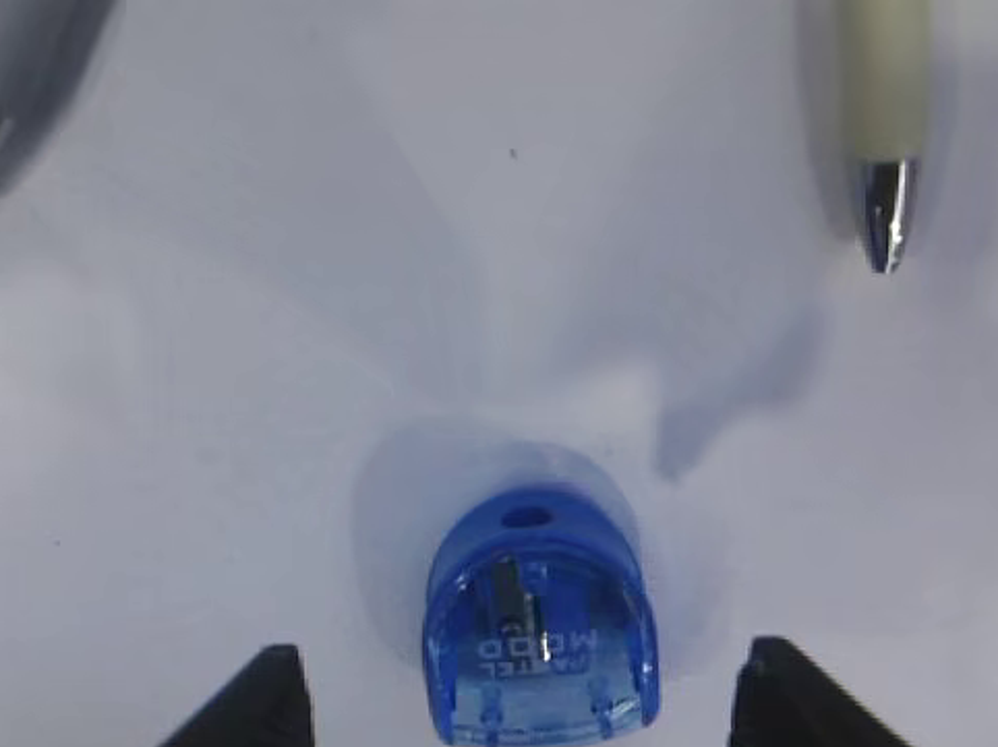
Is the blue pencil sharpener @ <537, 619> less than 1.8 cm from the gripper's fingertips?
no
